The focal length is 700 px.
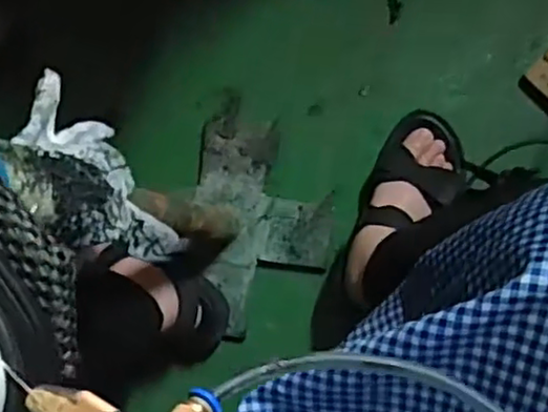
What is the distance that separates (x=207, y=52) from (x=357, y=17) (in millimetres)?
202

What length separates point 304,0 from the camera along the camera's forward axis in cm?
91.7

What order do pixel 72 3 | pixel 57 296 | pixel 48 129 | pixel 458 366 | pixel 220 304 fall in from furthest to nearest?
pixel 72 3 → pixel 220 304 → pixel 48 129 → pixel 458 366 → pixel 57 296

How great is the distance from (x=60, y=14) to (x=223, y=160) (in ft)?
0.991

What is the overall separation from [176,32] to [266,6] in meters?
0.125

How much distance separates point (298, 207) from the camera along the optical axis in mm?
880

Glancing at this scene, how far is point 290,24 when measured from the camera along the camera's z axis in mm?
922

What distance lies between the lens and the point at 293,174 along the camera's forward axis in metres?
0.892

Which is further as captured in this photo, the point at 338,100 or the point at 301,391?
the point at 338,100

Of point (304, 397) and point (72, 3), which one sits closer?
point (304, 397)

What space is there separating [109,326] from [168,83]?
1.155 feet

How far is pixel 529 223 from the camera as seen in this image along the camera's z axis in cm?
41.8

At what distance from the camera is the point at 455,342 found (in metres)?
0.399

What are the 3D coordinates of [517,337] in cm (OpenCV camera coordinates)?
(14.0, 7.5, 38.9)

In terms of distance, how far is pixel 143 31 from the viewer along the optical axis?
0.970 m

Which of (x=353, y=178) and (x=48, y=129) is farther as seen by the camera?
(x=353, y=178)

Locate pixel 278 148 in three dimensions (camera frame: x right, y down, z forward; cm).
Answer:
(0.7, -7.2, 90.3)

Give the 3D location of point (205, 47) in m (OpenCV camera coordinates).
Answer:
(-0.089, -0.206, 0.955)

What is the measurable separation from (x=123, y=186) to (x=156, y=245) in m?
0.049

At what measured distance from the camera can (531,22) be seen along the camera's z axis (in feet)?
2.873

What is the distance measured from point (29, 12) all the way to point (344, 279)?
54.6cm

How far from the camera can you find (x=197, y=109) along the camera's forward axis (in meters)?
0.954

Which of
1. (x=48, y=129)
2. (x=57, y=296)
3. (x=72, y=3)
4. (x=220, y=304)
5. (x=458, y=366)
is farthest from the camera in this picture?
(x=72, y=3)
